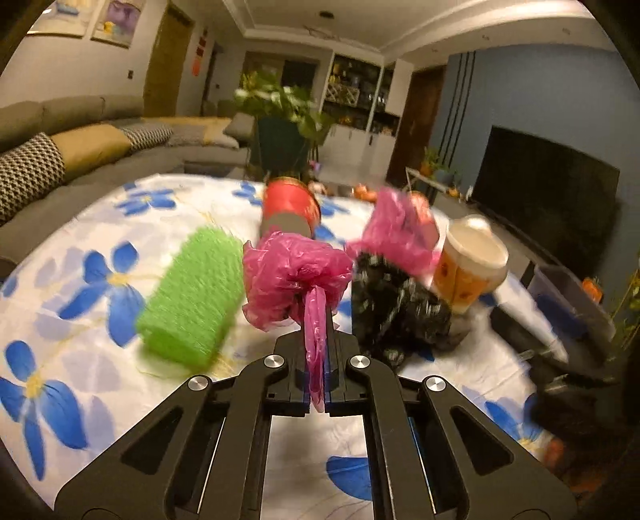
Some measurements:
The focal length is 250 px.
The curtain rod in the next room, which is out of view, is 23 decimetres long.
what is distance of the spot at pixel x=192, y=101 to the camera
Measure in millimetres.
2963 millimetres.

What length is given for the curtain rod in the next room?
23 decimetres

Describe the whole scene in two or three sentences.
A black two-jawed gripper holds a piece of crumpled plastic above a table covered with a floral cloth, where several other items are sitting. Behind the table is a living room with a long sofa and cushions on the left, a potted plant in the middle and a large dark screen on a blue-grey wall at the right.

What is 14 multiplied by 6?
84

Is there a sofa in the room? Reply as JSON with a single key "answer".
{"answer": "yes"}

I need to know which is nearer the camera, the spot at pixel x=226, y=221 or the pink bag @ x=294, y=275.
The pink bag @ x=294, y=275.

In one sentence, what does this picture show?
It shows a gripper's view of a cluttered table in a living room, with a bunched-up plastic bag between its jaws.

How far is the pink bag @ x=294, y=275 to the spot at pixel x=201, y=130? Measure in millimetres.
2182 millimetres.

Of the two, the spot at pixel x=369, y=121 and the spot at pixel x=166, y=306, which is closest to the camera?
The spot at pixel x=166, y=306.

